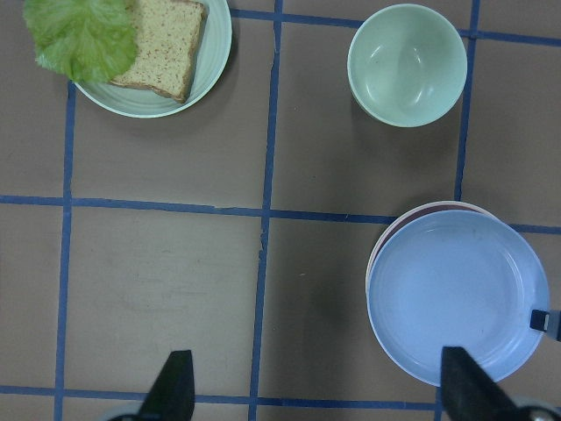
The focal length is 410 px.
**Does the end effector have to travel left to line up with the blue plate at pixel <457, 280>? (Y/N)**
N

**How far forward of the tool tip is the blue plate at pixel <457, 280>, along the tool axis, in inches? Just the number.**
13.9

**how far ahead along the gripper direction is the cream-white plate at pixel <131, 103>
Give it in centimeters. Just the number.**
34.2

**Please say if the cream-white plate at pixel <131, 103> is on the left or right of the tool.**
left

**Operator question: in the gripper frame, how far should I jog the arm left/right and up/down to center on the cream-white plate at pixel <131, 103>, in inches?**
left by 7.7; up by 5.9

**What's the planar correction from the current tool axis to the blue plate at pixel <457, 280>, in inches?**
right by 8.1; down by 2.7

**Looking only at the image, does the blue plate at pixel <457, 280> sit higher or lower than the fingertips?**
higher

